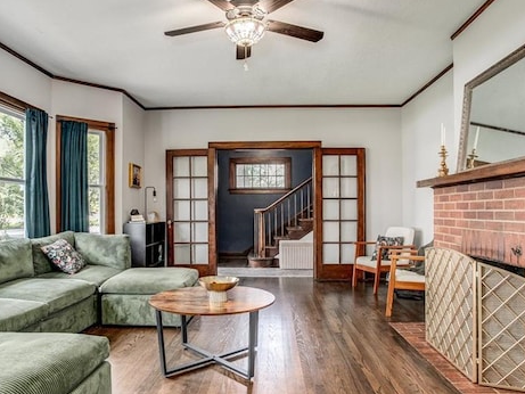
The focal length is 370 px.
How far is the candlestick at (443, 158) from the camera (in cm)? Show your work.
Edge pixels: (443, 144), (443, 176)
Actual span ≈ 26.9 cm
Apparent span = 176 − 144 = 32 px
Distance = focal length × actual span / apparent span = 370 × 26.9 / 32 = 311.0 cm
